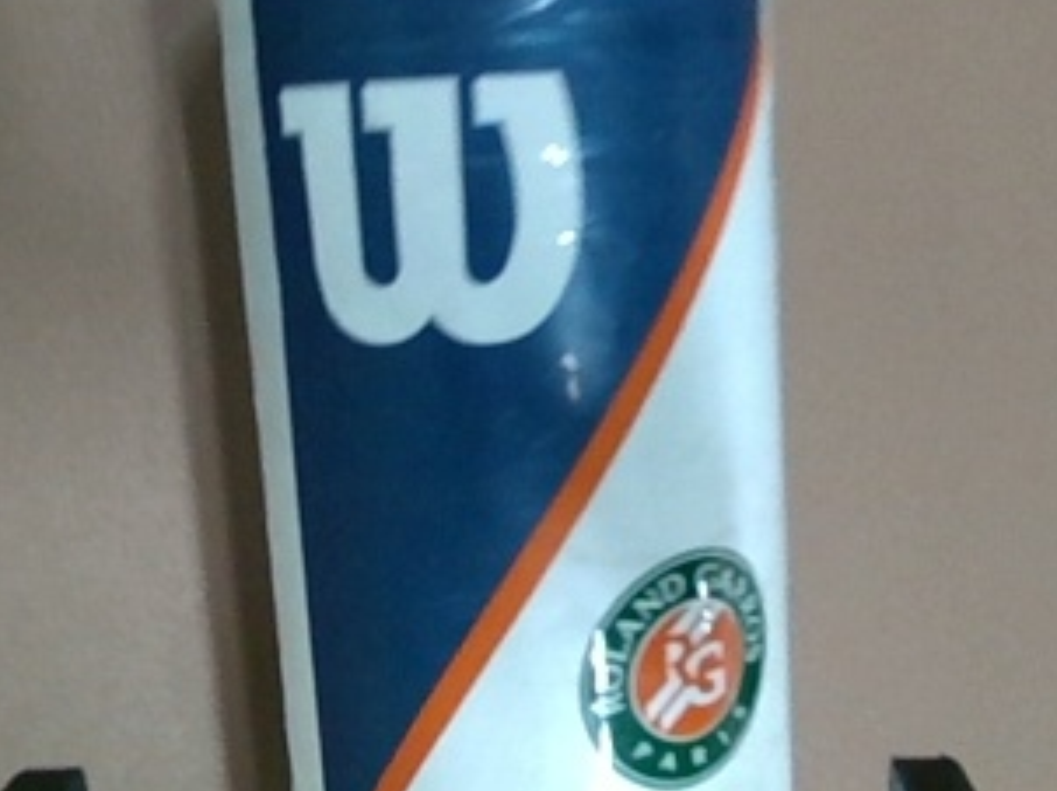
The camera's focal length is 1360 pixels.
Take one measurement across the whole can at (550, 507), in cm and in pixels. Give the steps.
Physical span ≈ 6.6 cm
Endpoints: (272, 516), (783, 501)
Apparent span = √((783 − 272)² + (516 − 501)²) = 511 px
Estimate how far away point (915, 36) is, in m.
0.251
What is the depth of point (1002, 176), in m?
0.261
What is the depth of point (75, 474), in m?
0.211
